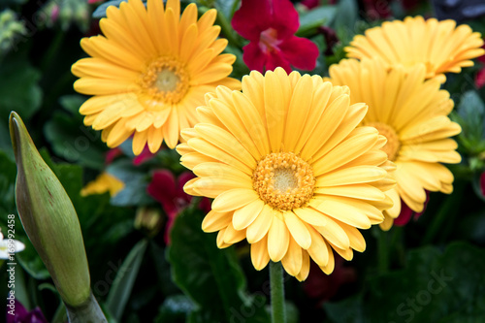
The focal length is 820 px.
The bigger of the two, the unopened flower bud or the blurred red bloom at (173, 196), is the unopened flower bud.
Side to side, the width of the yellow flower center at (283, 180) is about 27 millimetres.
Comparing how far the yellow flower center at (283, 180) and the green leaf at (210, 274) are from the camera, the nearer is the yellow flower center.
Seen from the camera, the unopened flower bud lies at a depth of 315 millimetres.
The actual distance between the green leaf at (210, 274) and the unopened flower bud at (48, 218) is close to 159 millimetres.
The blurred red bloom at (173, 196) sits 463 millimetres from the camera.
